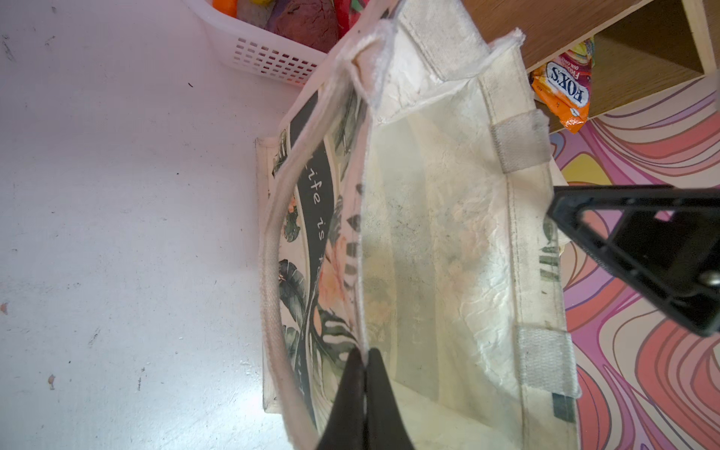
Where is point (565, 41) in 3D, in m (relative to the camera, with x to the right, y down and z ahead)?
(0.228, -0.191, 0.274)

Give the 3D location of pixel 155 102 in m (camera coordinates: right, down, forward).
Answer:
(-0.214, -0.119, 0.264)

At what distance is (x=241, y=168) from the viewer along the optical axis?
0.987 ft

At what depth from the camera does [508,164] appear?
19.7cm

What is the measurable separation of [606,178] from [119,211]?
81.3 cm

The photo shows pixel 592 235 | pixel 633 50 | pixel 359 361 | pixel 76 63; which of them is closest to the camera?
pixel 359 361

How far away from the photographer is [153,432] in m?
0.236

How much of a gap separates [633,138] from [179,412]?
2.723 ft

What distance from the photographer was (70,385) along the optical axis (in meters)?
0.213

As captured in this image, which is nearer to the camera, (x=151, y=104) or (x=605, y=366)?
(x=151, y=104)

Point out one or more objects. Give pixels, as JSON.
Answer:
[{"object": "canvas tote", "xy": [429, 234]}]

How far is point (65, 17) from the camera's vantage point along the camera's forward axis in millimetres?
235

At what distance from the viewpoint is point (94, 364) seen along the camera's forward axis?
0.725 feet

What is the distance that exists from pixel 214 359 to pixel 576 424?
30.9cm

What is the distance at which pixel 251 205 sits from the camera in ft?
0.992

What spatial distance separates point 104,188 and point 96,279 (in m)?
0.078

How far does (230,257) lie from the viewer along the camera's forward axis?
28.5 centimetres

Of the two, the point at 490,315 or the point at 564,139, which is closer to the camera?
the point at 490,315
